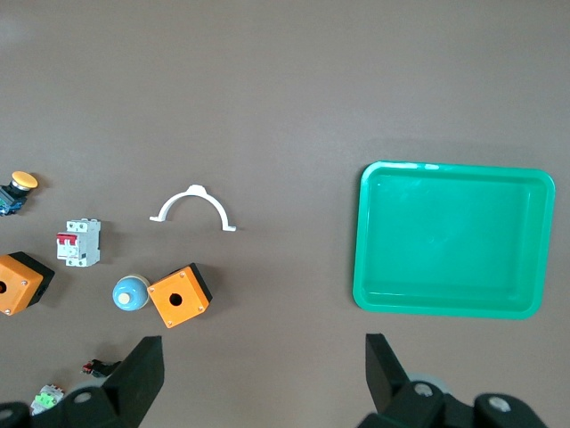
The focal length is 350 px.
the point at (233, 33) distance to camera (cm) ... 59.0
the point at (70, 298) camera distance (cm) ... 63.7
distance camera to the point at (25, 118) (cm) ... 60.8
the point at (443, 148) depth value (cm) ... 60.5
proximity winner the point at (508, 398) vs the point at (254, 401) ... point at (508, 398)
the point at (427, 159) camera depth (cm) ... 60.7
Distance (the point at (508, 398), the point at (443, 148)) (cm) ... 57.8
